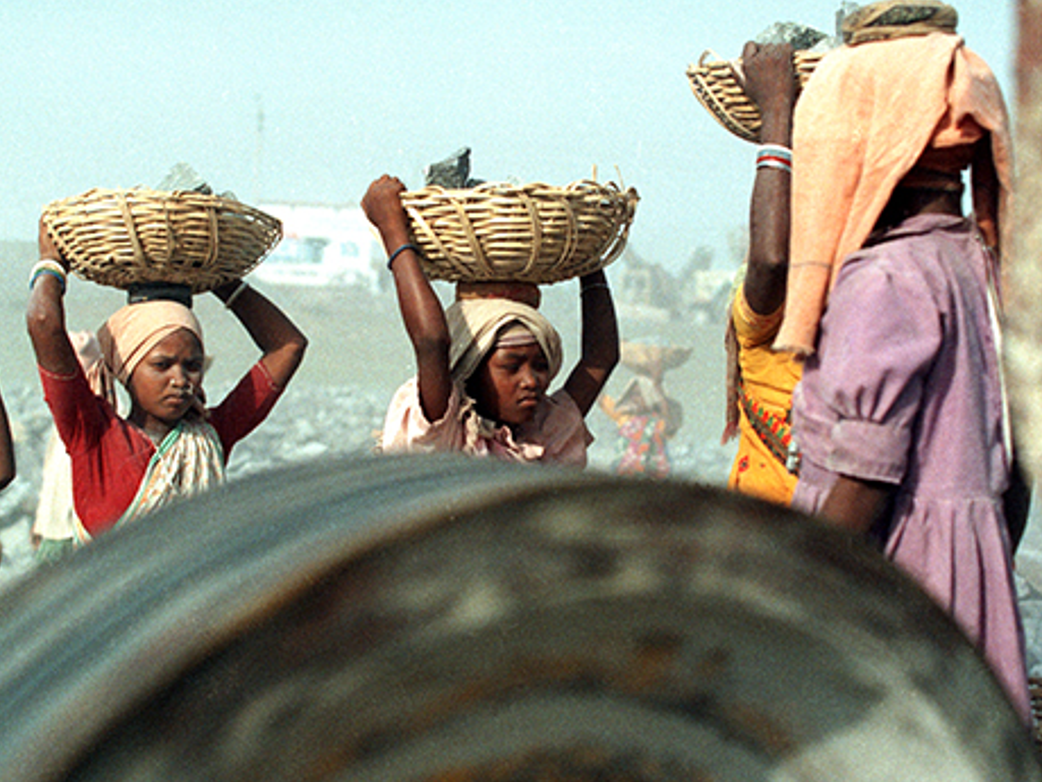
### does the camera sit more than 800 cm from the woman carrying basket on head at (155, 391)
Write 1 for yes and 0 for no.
0

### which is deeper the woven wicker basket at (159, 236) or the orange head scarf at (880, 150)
The woven wicker basket is deeper.

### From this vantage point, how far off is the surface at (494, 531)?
Estimated at 131 cm.

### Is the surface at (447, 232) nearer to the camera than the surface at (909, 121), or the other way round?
Pretty sure it's the surface at (909, 121).

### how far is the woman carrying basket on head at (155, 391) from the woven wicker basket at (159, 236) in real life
Around 36 cm, point to point.

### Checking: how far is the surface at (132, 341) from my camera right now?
That's 321 cm.

